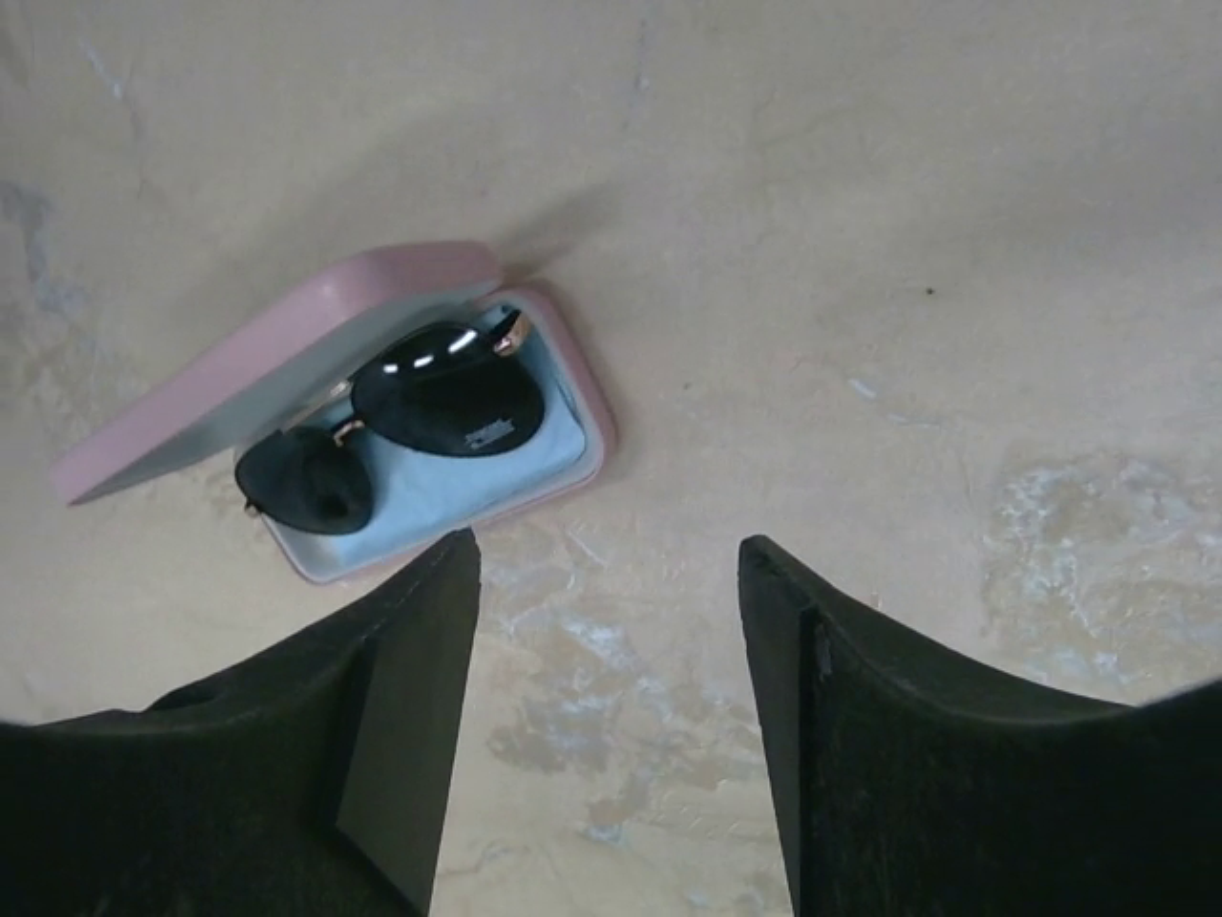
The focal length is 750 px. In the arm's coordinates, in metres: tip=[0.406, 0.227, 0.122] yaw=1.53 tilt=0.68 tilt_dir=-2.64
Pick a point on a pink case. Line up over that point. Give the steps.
Pink case: pixel (273, 367)
Spot straight below the gripper: (744, 423)
Gap right in the image ≈ -0.101 m
Gap up in the image ≈ 0.026 m
Image right, in the arm's axes = (cos(yaw), sin(yaw)) = (cos(1.53), sin(1.53)) = (0.041, 0.999)
Image up, in the arm's axes = (-sin(yaw), cos(yaw)) = (-0.999, 0.041)
Move = gap right × image right + gap up × image up = -0.101 × (0.041, 0.999) + 0.026 × (-0.999, 0.041) = (-0.030, -0.100) m
Goal = tip + move = (0.406, 0.227) + (-0.030, -0.100) = (0.376, 0.127) m
Distance to move = √((-0.030)² + (-0.100)²) = 0.104 m
Lined up before moving (within 0.02 m)? 0.104 ≥ 0.02, so no
